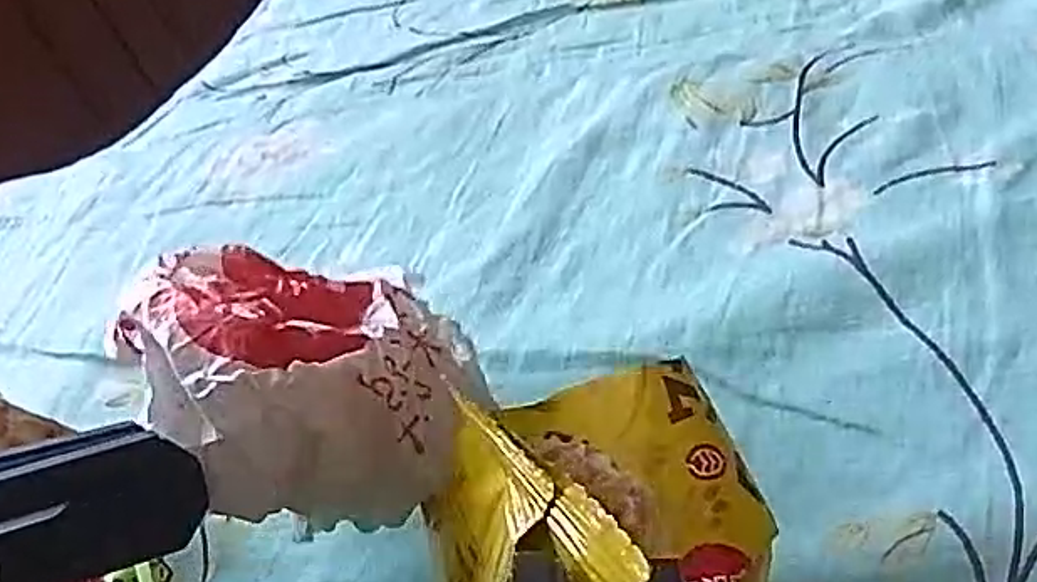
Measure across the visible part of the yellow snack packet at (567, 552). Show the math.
Physical size ≈ 4.7 cm
Opposite edges: (445, 579), (768, 510)
Apparent size = √((768 - 445)² + (579 - 510)²) = 330 px
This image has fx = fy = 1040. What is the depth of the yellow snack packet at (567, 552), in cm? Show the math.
Depth = focal length · physical size / apparent size = 1040 · 4.7 / 330 = 14.8 cm
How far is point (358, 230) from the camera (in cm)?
28.2
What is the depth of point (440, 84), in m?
0.435
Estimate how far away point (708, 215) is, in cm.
23.6
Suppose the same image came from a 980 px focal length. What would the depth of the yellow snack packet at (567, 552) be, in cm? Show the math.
Depth = focal length · physical size / apparent size = 980 · 4.7 / 330 = 14.0 cm
